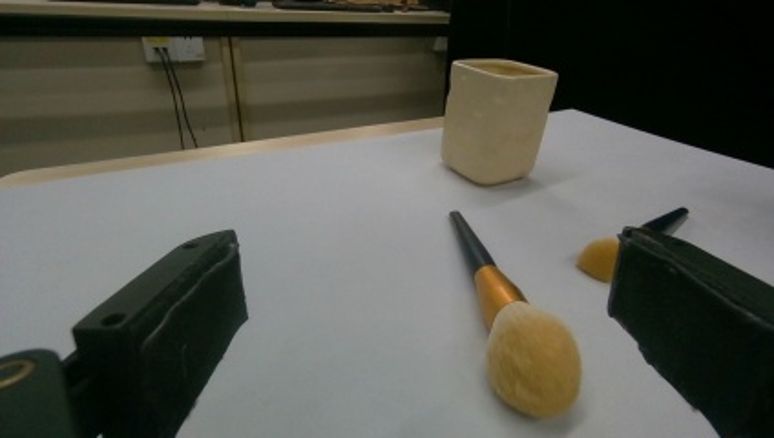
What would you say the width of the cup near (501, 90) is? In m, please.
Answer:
My estimate is 0.094 meters.
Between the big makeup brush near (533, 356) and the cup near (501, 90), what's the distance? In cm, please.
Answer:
About 24.7 centimeters.
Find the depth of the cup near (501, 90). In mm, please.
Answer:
It's roughly 346 millimeters from the lens.
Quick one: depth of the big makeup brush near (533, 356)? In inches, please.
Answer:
I'd estimate 6.8 inches.
